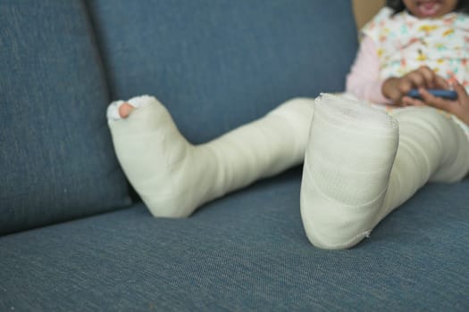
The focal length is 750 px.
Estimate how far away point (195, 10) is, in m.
1.710
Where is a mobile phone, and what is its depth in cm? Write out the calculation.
Position in the image: (435, 93)
Edges: (407, 93), (456, 94)
Size in pixels = √((456 − 407)² + (94 − 93)²) = 49 px
Real size ≈ 11.0 cm
Depth = focal length × real size ÷ size in pixels = 750 × 11.0 ÷ 49 = 168.4 cm
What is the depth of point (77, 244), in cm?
133.9
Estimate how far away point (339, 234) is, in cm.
128.9
